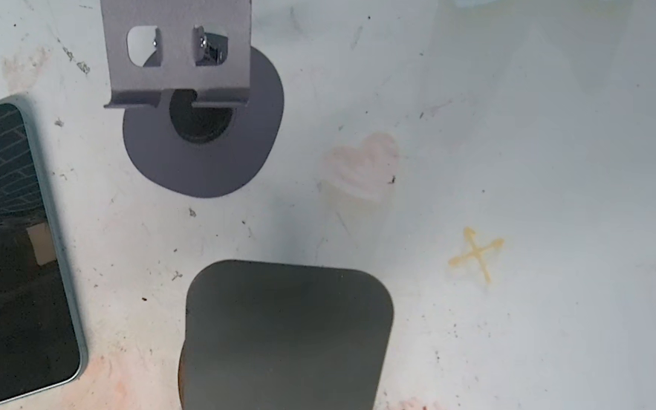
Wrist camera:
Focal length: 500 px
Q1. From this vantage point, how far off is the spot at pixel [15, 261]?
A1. around 234mm

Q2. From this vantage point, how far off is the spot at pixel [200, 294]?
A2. around 161mm

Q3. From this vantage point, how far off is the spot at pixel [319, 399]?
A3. around 176mm

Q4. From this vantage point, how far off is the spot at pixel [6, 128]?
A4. around 251mm

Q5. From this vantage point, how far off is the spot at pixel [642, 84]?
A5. around 301mm

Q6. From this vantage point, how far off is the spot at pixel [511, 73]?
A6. around 297mm

